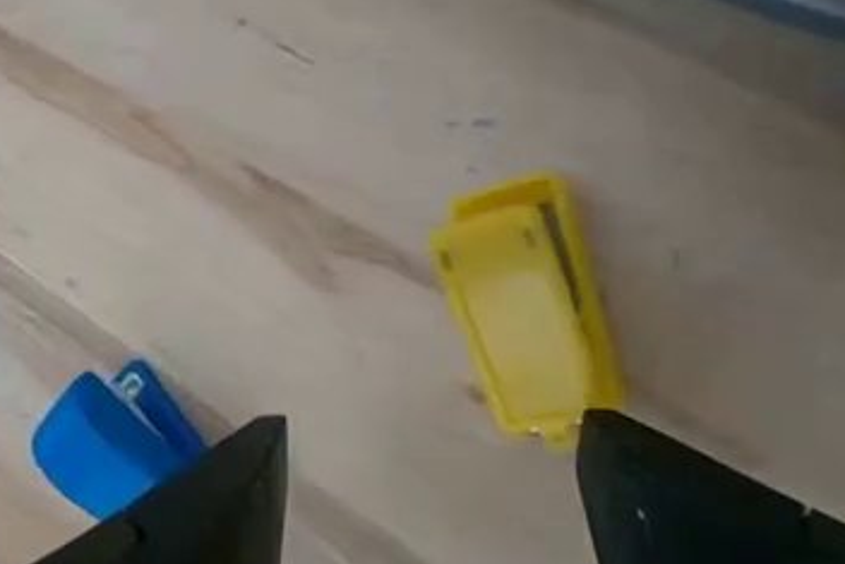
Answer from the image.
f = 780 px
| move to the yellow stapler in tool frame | 1 cm to the right / 2 cm up / 0 cm forward |
